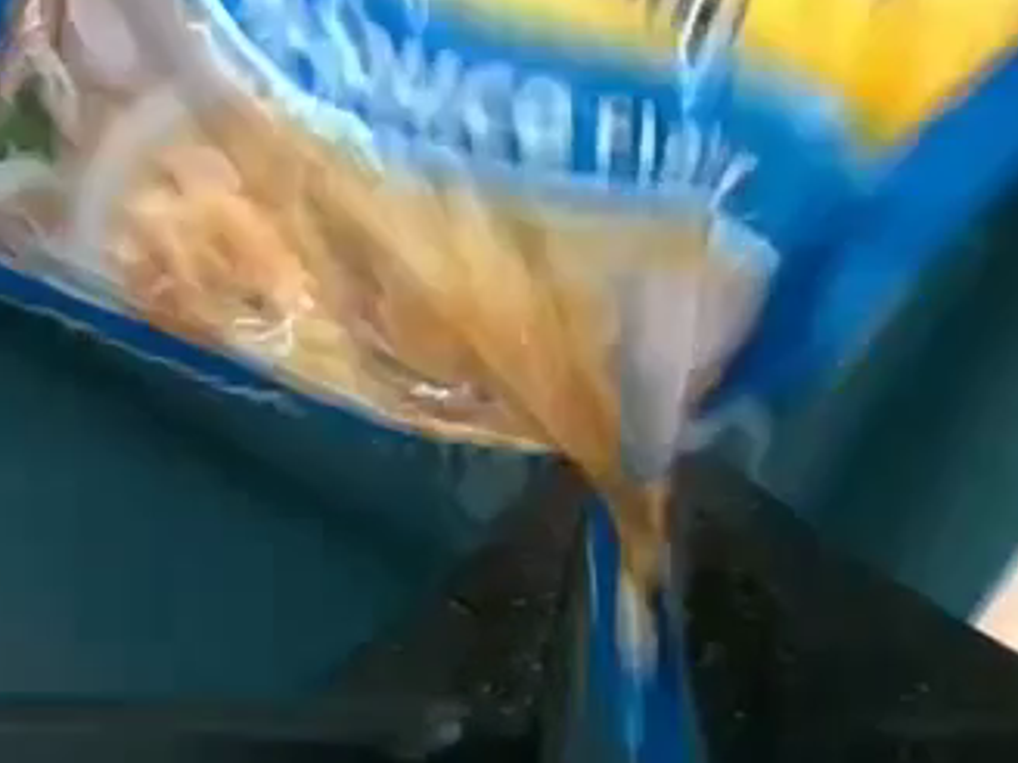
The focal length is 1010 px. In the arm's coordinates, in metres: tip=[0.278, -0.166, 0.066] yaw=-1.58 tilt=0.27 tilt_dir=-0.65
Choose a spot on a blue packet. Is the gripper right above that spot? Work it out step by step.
Blue packet: pixel (457, 119)
Spot straight below the gripper: (623, 492)
Offset right in the picture ≈ -0.015 m
Offset up in the picture ≈ 0.042 m
Picture right, in the arm's axes = (cos(yaw), sin(yaw)) = (cos(-1.58), sin(-1.58)) = (-0.009, -1.000)
Picture up, in the arm's axes = (-sin(yaw), cos(yaw)) = (1.000, -0.009)
Move = offset right · picture right + offset up · picture up = -0.015 · (-0.009, -1.000) + 0.042 · (1.000, -0.009) = (0.042, 0.015) m
Goal = tip + move = (0.278, -0.166) + (0.042, 0.015) = (0.320, -0.151) m
Length of the move = √(0.042² + 0.015²) = 0.045 m
Lined up (within 0.02 m)? 0.045 ≥ 0.02, so no
